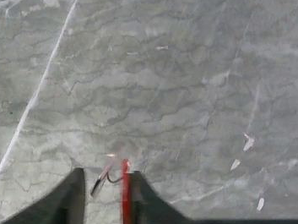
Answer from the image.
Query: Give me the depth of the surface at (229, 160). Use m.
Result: Approx. 0.207 meters
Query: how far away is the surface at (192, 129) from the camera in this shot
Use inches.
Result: Approx. 8.0 inches
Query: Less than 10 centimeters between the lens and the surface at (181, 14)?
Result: Nope
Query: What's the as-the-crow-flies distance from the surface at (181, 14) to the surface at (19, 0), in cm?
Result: Approx. 9.1 centimeters
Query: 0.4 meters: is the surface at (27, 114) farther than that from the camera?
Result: Nope
